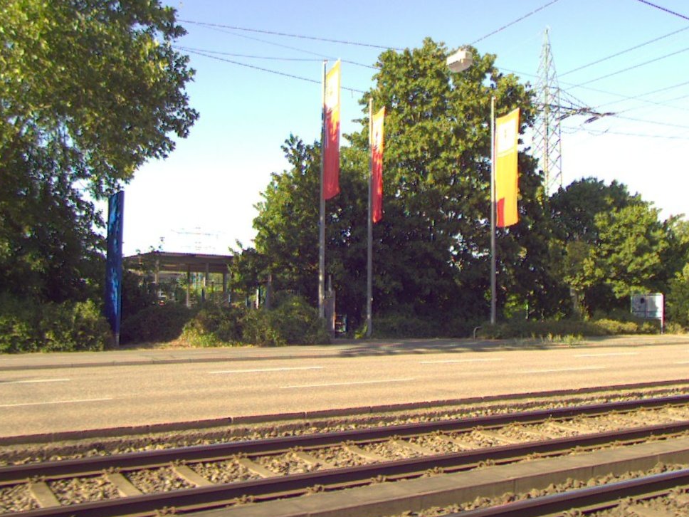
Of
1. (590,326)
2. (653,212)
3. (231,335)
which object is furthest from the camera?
(653,212)

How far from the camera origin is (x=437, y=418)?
9.46m

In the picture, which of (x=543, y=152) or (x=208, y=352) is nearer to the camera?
(x=208, y=352)

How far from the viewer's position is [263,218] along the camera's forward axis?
3625cm

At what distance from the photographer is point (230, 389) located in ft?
38.9

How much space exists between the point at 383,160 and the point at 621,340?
13.7 metres

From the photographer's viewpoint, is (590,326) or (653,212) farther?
(653,212)

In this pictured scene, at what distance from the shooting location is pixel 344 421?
8793 mm

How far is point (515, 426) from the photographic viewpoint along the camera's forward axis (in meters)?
9.28

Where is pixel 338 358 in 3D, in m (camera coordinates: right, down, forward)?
(-0.18, 2.58, 18.73)

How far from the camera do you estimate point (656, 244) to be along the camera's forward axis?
40.6 metres

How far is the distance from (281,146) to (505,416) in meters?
25.3

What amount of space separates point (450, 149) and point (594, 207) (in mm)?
12340

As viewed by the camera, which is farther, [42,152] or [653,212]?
[653,212]

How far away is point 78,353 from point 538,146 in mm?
50836

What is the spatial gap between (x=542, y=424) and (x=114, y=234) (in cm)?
1597

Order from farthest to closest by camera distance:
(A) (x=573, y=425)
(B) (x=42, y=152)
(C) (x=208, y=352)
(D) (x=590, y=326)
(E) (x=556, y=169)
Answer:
(E) (x=556, y=169), (D) (x=590, y=326), (B) (x=42, y=152), (C) (x=208, y=352), (A) (x=573, y=425)

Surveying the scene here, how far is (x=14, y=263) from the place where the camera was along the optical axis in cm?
2092

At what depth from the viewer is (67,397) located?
10.9 m

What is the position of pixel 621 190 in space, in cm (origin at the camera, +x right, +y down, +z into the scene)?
(1643, -385, 4285)

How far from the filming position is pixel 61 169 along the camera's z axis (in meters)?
25.4

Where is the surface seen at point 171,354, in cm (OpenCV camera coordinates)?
(-464, 247, 1854)

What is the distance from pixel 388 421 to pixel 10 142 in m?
18.8
